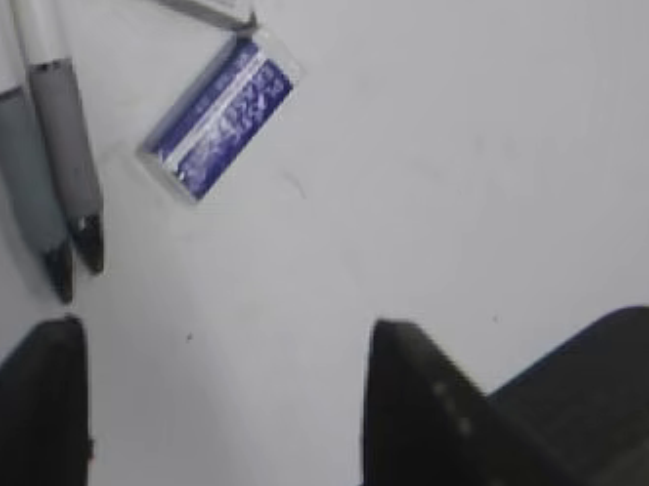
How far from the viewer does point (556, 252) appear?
1.078ft

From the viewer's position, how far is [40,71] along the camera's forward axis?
0.726 ft

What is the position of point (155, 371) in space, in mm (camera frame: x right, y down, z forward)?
(-45, 34, 256)

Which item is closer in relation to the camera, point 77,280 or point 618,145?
point 77,280

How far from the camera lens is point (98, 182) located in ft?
0.79

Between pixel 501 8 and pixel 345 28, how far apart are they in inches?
2.31

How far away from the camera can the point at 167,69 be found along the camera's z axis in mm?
246

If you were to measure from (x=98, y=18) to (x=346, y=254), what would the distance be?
0.10m

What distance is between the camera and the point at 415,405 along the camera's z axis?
10.1cm

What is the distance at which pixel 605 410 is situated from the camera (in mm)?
351

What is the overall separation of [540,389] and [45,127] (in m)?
0.19

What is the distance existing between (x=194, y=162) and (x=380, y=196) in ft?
0.22

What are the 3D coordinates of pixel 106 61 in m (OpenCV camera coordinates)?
(-0.055, -0.046, 0.237)

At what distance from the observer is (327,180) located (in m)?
0.28

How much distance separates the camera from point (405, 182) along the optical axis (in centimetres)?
29.3

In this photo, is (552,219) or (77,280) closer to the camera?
(77,280)

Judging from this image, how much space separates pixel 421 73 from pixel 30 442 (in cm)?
22.1

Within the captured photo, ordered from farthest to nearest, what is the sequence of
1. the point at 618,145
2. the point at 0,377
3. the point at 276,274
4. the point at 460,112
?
the point at 618,145
the point at 460,112
the point at 276,274
the point at 0,377

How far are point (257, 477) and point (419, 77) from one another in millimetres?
125

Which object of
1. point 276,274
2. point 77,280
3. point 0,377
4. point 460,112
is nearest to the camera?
point 0,377

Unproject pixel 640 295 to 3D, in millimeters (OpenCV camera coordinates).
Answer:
(107, 17, 352)

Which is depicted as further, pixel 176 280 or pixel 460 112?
pixel 460 112

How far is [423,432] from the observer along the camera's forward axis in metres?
0.10
